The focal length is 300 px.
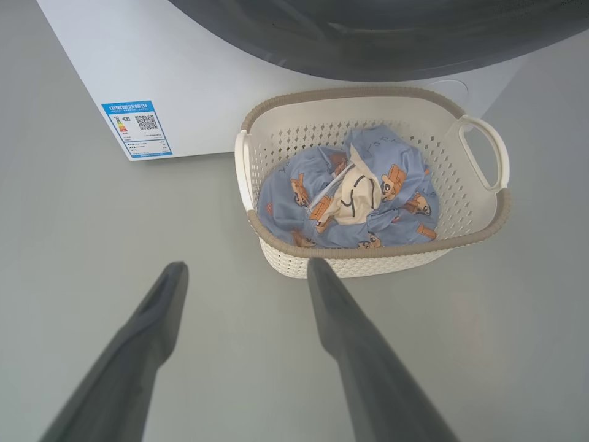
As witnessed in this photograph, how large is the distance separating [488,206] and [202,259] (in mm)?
359

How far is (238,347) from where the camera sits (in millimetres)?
377

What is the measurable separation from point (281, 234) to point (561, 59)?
2.553 feet

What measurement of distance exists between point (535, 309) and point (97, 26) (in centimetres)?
62.9

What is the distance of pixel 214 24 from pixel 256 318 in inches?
13.36

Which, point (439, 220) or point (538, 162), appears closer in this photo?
point (439, 220)

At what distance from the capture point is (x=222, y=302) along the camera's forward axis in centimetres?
39.9

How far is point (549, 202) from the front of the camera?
51.4 cm

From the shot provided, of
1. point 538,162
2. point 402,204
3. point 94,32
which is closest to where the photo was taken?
point 94,32

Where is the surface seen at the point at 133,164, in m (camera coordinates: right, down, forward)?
(-0.275, -0.096, 0.481)

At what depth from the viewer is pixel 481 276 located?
448 millimetres

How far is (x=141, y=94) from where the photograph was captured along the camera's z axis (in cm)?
35.4

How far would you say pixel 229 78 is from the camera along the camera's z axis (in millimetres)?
360

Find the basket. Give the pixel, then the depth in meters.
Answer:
[373,252], 0.302 meters

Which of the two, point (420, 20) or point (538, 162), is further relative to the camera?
point (538, 162)

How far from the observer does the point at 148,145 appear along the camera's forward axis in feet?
1.430

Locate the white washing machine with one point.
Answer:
(207, 74)

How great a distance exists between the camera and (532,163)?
54.9cm

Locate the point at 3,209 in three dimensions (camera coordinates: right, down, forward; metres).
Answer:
(-0.473, -0.019, 0.424)
